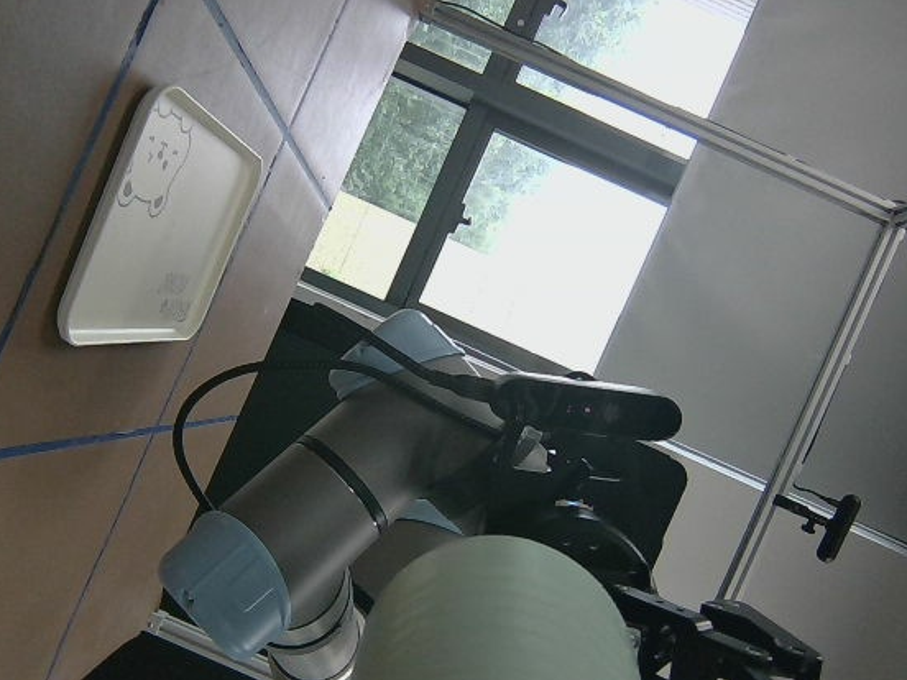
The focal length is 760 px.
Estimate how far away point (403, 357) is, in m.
0.480
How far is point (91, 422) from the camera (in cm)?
73.1
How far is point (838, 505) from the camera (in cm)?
128.7
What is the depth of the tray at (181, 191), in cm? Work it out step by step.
Actual size: about 22.1 cm
Opposite edges: (120, 341), (212, 115)
Size in pixels = sqrt((212 - 120)^2 + (341 - 115)^2) = 244 px
Depth = focal length * actual size / size in pixels = 760 * 22.1 / 244 = 68.8 cm
